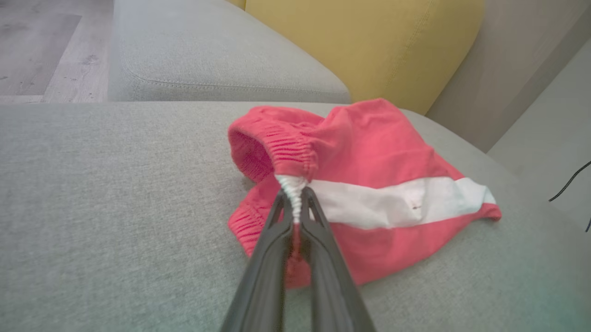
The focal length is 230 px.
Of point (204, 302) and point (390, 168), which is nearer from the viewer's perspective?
point (204, 302)

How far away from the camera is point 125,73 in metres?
0.379

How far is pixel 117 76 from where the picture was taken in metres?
0.396

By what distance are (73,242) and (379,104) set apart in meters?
0.260

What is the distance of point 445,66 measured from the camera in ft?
2.138

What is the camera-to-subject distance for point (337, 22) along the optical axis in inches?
28.09

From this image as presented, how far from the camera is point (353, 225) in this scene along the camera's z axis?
130 mm

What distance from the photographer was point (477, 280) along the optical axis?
177 millimetres

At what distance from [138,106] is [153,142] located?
7.9 centimetres

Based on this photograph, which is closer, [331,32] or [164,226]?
[164,226]

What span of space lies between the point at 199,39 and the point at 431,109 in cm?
77.4

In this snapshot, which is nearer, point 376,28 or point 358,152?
point 358,152

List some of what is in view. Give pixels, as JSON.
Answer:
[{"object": "gathered elastic waistband", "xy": [291, 147]}]

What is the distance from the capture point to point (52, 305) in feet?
0.301

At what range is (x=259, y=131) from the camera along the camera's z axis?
0.112 meters

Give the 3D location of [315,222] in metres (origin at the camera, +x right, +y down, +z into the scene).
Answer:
(0.007, 0.017, 0.082)

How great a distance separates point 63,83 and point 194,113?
1.055 metres

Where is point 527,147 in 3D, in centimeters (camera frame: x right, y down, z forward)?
(83.1, -10.2, 77.5)
